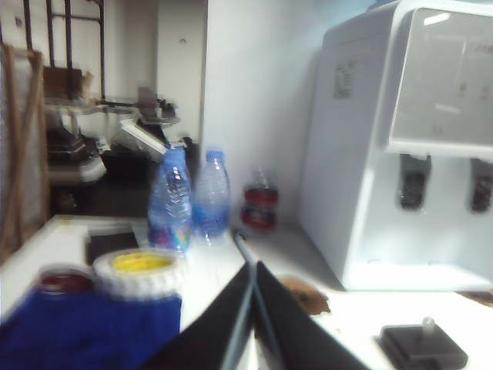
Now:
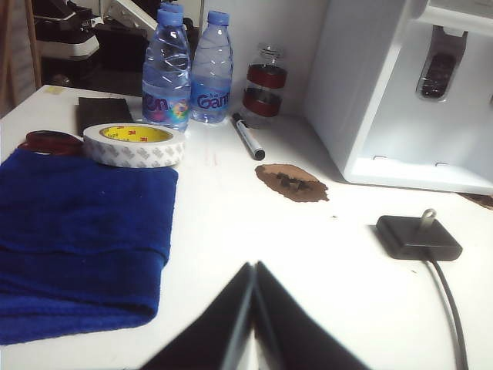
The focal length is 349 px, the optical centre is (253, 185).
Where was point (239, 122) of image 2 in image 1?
[238, 234]
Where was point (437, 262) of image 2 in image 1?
out of view
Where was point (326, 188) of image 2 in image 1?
[327, 298]
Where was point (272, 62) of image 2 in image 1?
[265, 186]
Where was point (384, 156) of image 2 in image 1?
[378, 259]
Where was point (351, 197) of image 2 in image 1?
[353, 307]
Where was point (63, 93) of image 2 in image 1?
[73, 223]
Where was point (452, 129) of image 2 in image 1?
[436, 231]
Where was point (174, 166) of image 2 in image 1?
[179, 289]
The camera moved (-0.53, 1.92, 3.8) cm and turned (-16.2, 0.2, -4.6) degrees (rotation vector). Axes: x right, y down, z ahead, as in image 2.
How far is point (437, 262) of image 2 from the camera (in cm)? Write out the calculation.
Match in image 1: out of view, so can't triangulate
Estimated depth ≈ 36.8 cm
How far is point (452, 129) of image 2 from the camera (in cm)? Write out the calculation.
Match in image 1: (436, 231)
Lens distortion: small
Corrected for the turn = (436, 231) rotated by (16.2, -0.2, 4.6) degrees = (434, 146)
Parallax in x = 434 - 452 = -18 px
Pixels from centre = 434 - 253 = 181 px
Depth = (focal length × move right - pixels from centre × move ahead) / parallax = (349 × (-0.53) - 181 × 3.8) / (-18) = (-184.97 - 687.8) / (-18) = -872.77 / (-18) = 48.5 cm
